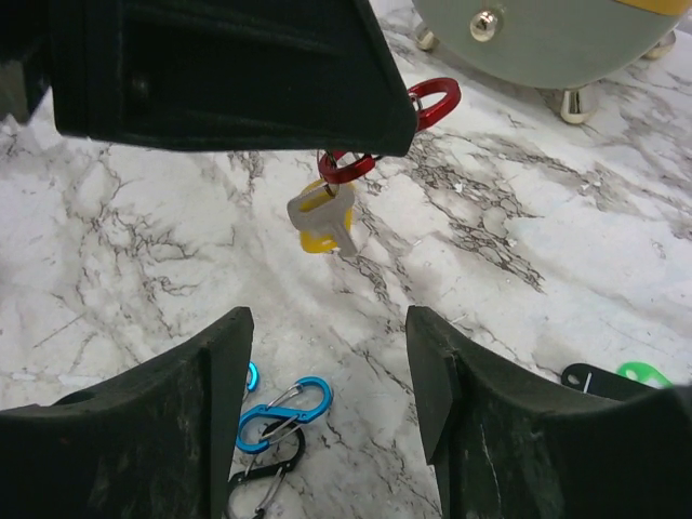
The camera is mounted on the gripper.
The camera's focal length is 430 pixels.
Say how far the tool tip is from the black clip at [260, 476]. Around 99 mm.
